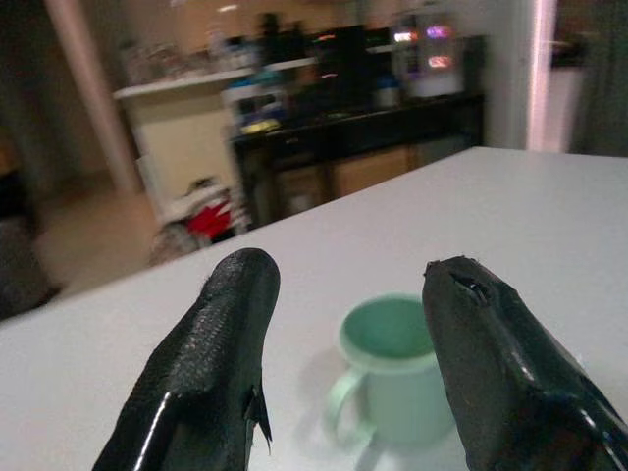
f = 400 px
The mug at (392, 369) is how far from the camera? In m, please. 0.249
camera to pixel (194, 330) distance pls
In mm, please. 66
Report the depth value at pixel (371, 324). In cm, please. 30.4
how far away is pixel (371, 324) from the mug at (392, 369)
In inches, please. 2.3
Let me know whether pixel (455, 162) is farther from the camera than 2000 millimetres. no
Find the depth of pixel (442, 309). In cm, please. 9.1
